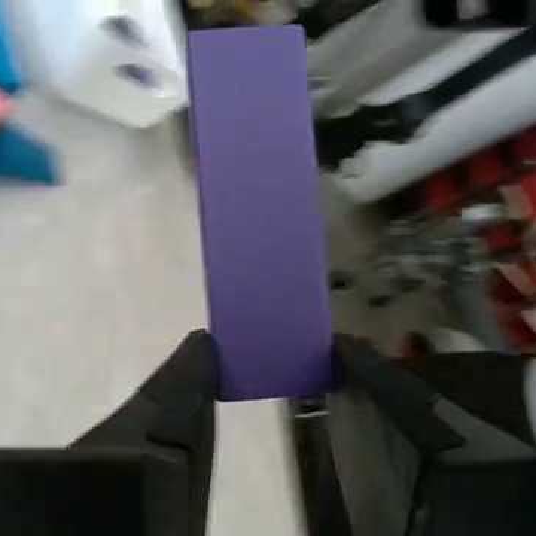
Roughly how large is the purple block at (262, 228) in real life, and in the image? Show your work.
Real span ≈ 7.9 cm
Edge pixels: (244, 28), (277, 394)
Apparent span = √((277 − 244)² + (394 − 28)²) = 367 px
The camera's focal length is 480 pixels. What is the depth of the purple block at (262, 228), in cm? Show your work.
Distance = focal length × real span / apparent span = 480 × 7.9 / 367 = 10.3 cm
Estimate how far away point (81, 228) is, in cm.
35.6
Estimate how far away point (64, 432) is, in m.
0.287
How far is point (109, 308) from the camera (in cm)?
34.8
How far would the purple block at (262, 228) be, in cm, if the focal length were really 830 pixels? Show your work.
Distance = focal length × real span / apparent span = 830 × 7.9 / 367 = 17.9 cm
